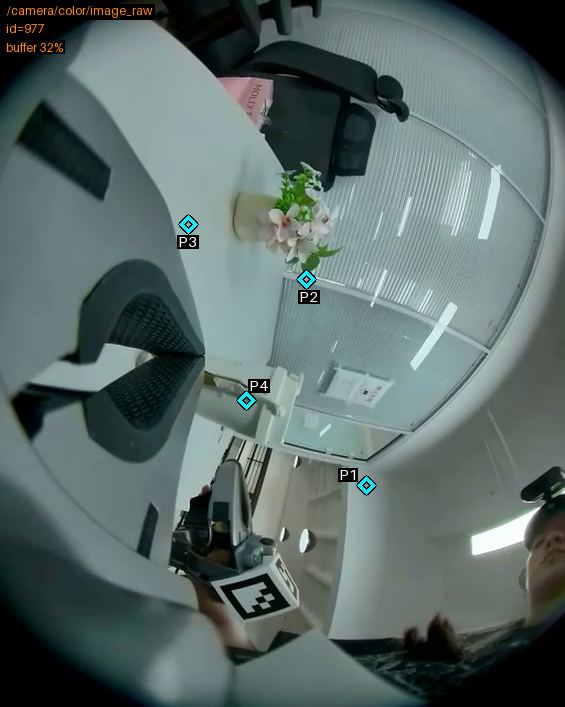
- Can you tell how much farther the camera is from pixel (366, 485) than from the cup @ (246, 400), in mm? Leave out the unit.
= 1815
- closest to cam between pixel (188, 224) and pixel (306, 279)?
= pixel (188, 224)
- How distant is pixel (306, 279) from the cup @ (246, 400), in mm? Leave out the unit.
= 885
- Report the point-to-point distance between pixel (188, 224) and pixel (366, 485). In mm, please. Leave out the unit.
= 3128
